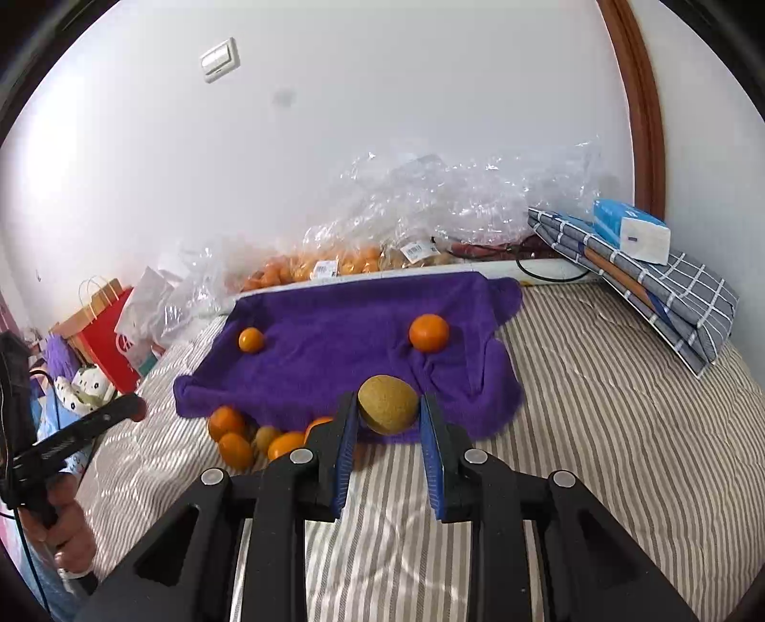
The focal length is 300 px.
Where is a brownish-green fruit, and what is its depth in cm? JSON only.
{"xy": [387, 405], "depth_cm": 10.8}
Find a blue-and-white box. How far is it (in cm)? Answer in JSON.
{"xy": [631, 230], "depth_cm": 27.2}
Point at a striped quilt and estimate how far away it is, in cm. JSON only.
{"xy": [598, 431], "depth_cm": 17.8}
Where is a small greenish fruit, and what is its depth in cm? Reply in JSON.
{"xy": [266, 437], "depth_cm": 22.4}
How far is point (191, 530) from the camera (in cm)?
4.8
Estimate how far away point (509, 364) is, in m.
0.226
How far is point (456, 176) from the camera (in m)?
0.413
